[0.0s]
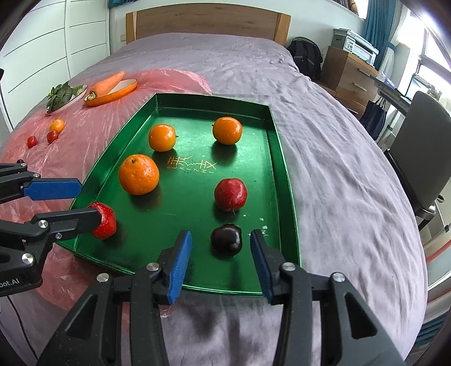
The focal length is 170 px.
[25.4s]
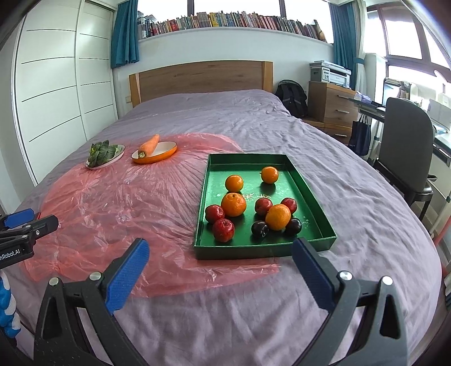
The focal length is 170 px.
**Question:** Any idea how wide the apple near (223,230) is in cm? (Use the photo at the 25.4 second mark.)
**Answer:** 3.5 centimeters

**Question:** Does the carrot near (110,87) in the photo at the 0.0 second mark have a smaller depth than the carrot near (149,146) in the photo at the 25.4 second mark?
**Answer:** yep

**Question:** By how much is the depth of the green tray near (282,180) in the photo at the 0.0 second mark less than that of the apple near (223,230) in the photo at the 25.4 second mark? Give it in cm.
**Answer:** 6.5 centimeters

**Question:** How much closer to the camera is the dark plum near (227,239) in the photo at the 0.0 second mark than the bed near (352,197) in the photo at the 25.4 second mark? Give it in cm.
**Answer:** 17.8 centimeters

